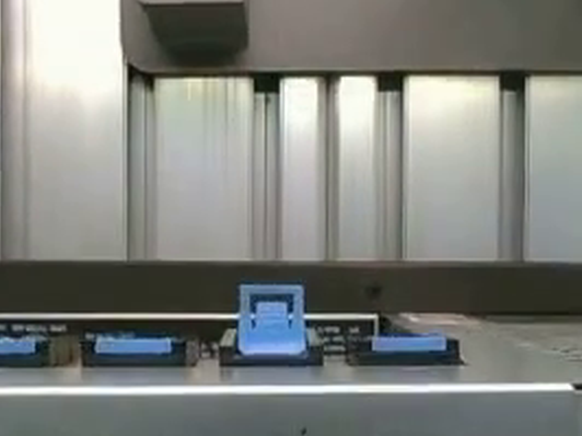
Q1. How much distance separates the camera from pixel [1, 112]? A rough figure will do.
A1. Depth: 28 cm.

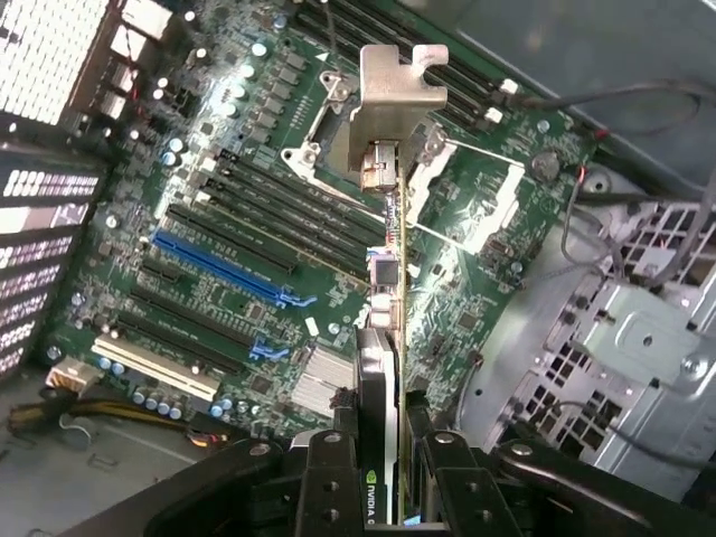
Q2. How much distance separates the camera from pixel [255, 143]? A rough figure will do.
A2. Depth: 29 cm.

